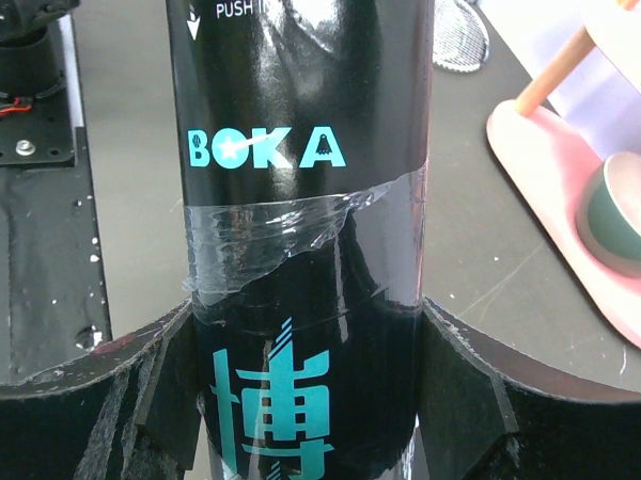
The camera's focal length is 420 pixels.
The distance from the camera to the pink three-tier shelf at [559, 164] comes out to 0.560 metres.
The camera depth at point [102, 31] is 0.471 metres.
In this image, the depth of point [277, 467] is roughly 0.101 metres.
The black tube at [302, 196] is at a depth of 0.084 metres.
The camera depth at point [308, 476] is 0.102 metres.
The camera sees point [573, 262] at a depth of 0.494 metres.
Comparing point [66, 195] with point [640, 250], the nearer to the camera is point [66, 195].
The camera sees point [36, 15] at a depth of 0.313 metres.
